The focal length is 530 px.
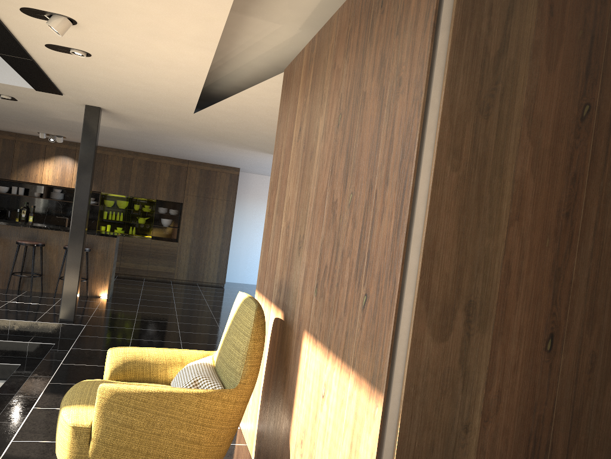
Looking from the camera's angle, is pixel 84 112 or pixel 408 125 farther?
pixel 84 112

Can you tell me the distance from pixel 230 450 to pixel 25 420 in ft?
4.62

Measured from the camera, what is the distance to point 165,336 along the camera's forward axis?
6.47 meters

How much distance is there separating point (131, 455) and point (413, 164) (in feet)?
6.30

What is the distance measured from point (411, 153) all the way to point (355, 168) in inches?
20.3

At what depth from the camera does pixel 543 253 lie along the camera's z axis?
1.84 m

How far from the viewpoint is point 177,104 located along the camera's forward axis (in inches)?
229

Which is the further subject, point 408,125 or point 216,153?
point 216,153

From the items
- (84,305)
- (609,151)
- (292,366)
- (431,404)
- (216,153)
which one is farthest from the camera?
(216,153)

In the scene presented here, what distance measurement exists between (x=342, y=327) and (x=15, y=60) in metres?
4.20

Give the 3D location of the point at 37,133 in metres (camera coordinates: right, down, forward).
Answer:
(-5.23, -2.01, 10.34)

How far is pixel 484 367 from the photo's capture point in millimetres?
1802

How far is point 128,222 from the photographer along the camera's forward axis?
11.8 meters

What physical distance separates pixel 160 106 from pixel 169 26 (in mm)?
2780

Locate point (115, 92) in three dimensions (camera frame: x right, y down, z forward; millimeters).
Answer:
(-2006, -1522, 5584)

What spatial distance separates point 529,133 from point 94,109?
5956 mm

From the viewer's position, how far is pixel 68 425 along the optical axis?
2508mm

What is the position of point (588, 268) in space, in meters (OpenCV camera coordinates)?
(1.01, 0.11, 1.90)

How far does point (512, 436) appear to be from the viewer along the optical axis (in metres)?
1.85

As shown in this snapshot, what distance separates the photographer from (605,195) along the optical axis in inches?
74.8

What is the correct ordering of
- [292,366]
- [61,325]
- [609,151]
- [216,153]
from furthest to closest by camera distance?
[216,153]
[61,325]
[292,366]
[609,151]

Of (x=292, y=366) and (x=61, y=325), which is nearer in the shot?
(x=292, y=366)

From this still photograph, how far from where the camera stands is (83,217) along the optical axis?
21.6 feet
